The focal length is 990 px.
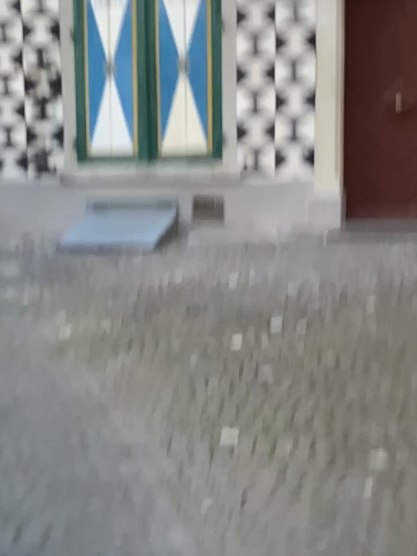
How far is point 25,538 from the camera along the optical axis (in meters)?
2.97

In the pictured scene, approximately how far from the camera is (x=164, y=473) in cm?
357

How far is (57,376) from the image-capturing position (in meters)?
4.81

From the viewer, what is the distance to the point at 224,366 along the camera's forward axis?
492cm

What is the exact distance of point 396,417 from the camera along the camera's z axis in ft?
13.3

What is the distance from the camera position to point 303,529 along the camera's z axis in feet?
10.1
